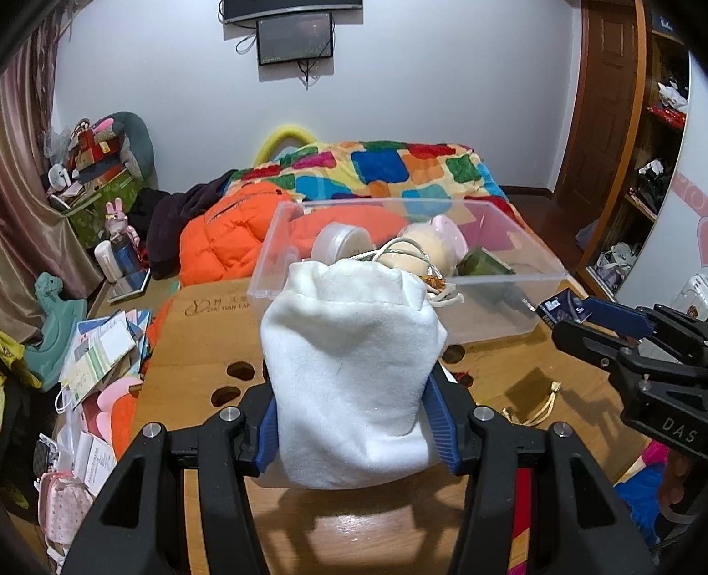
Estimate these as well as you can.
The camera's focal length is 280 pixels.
Tell me how much more distant the surface at 569,140 is than the surface at 175,365. Report lengths in mm. Format: JSON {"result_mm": 1310}
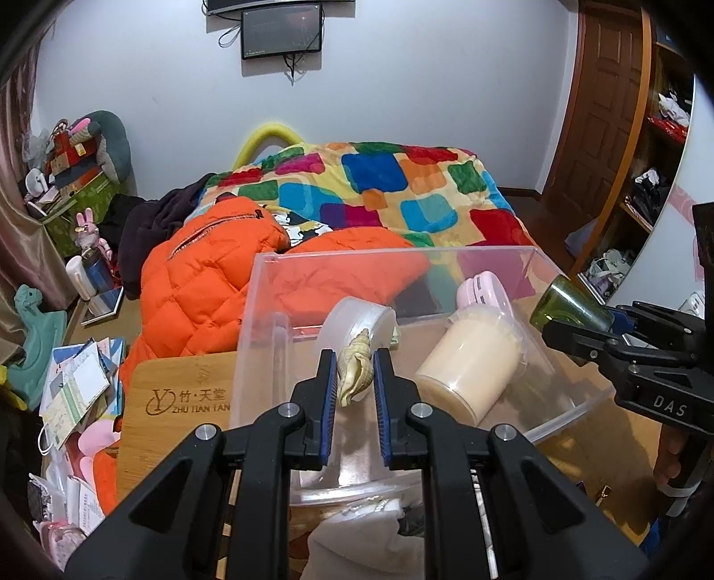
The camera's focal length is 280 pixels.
Tell me how much more distant the surface at 465,151 is than the surface at 431,250. Report lengths in mm. Format: JSON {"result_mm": 499}
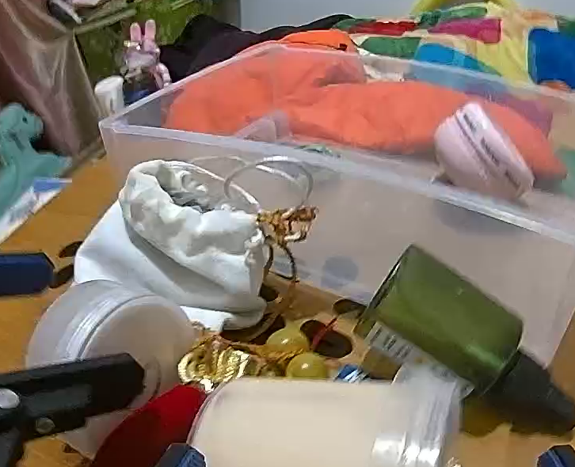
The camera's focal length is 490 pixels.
Tell me how much more distant the surface at 92,39 is than the surface at 263,349. Report lengths in mm. Format: JSON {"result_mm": 1492}
